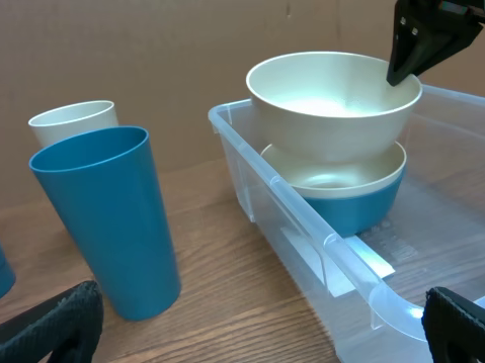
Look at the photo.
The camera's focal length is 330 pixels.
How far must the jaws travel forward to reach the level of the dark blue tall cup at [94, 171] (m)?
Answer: 0.138
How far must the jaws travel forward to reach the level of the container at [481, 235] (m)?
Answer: 0.228
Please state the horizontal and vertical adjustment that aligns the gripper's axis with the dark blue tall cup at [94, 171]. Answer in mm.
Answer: left by 119, down by 22
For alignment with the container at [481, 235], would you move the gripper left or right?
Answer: right
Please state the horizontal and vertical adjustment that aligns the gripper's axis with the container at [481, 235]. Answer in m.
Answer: right by 0.238, down by 0.139
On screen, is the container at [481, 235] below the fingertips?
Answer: no
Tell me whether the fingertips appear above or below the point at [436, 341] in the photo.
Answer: above
